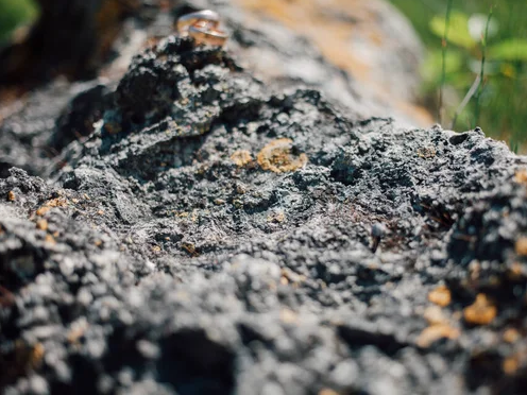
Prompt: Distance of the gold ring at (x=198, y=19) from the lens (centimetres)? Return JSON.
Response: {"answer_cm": 32.9}

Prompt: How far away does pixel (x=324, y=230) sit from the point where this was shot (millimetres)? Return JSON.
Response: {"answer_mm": 256}

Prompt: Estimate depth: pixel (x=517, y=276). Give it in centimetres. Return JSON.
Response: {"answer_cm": 21.4}

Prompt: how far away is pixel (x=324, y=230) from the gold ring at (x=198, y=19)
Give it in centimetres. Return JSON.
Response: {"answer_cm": 14.0}

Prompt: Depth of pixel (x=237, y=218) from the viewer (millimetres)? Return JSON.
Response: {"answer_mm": 281}

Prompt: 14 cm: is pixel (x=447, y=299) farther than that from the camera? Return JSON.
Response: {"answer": true}

